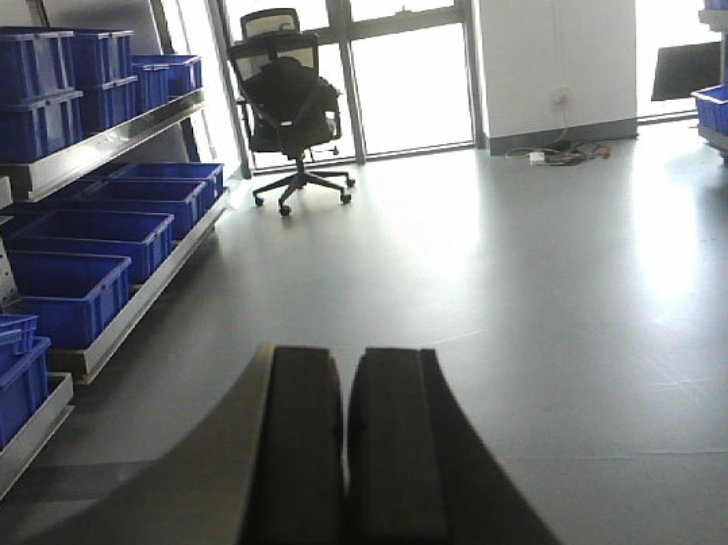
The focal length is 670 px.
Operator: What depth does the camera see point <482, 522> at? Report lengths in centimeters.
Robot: 8 cm
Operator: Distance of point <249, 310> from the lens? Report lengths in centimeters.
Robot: 257 cm
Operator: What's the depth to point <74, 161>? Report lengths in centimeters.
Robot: 194 cm
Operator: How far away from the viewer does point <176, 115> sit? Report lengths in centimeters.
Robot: 299 cm
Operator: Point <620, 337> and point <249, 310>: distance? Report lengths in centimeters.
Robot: 131 cm
